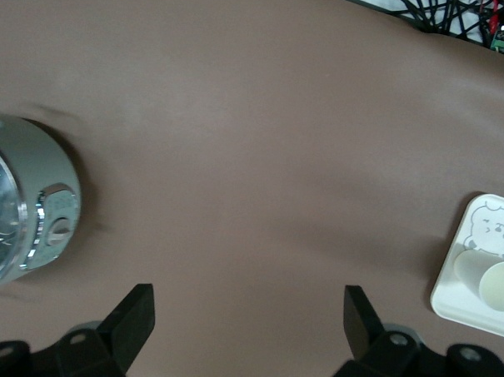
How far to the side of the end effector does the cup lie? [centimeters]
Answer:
Right 33.6cm.
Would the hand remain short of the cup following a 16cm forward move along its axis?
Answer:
Yes.
